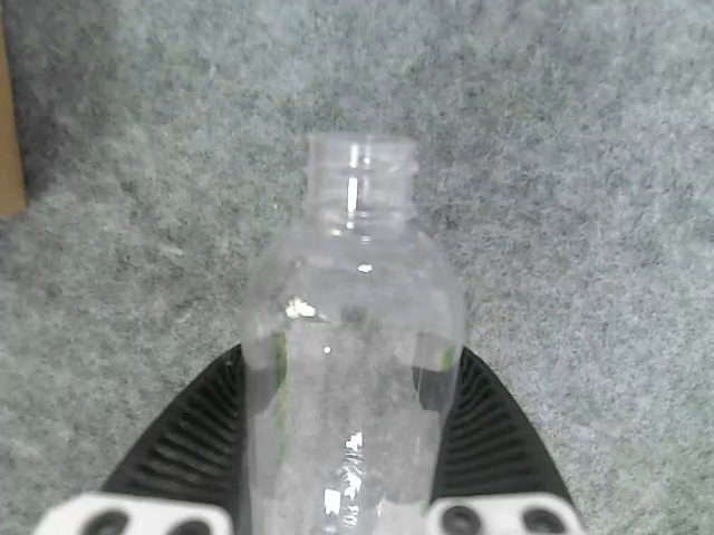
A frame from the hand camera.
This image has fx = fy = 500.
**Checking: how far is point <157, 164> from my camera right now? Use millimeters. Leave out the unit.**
145

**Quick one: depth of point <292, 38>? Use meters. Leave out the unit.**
0.145

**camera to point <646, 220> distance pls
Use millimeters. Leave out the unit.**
176

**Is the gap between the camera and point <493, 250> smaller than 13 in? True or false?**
True.

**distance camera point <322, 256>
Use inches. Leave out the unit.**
5.4

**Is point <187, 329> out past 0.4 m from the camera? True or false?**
False.

